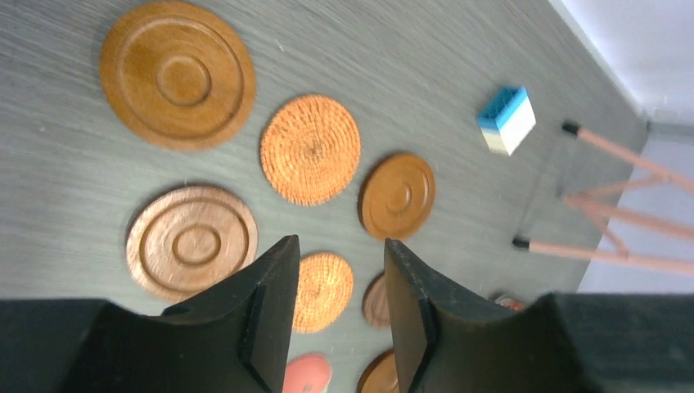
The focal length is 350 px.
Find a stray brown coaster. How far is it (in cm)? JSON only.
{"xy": [312, 141], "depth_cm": 34.6}
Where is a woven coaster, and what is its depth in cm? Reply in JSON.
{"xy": [326, 278], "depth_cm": 40.4}
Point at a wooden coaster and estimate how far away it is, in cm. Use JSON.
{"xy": [174, 63], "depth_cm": 26.8}
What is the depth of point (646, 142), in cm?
77.2
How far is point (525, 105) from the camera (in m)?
0.460
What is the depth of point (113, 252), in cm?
28.7
